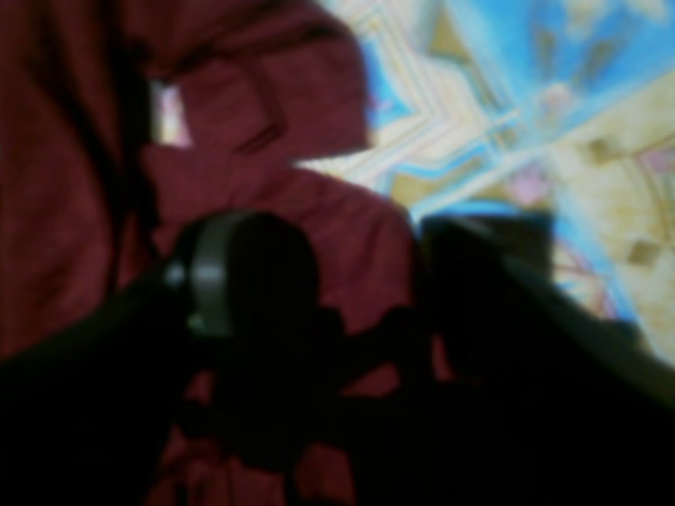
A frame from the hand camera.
sensor-to-point (635, 116) distance = 4.5 in
point (136, 157)–point (635, 116) distance = 6.0 in
point (226, 200) z-depth = 4.7 in
true distance point (372, 115) to point (517, 211) = 2.2 in
point (517, 211) depth value = 4.8 in
